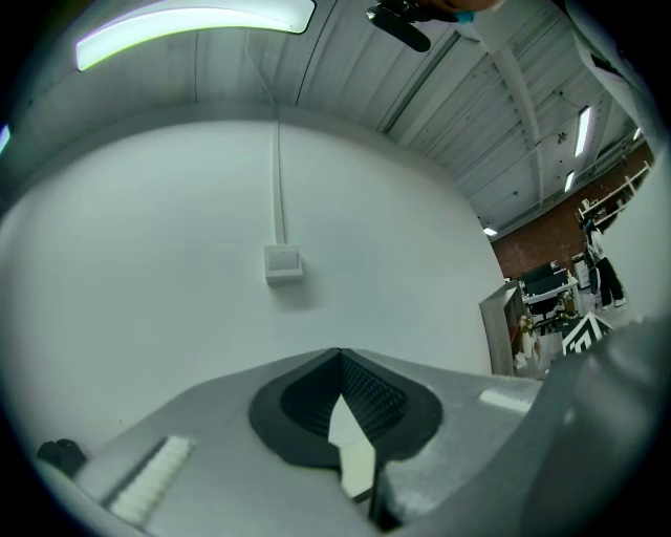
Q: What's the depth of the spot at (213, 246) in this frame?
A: 13.2 in.
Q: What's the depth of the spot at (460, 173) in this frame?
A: 62.8 in.
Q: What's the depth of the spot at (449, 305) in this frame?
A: 23.5 in.
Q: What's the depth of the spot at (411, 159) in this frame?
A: 42.1 in.
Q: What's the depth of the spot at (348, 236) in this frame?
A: 19.9 in.
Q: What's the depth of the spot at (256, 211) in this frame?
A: 16.2 in.
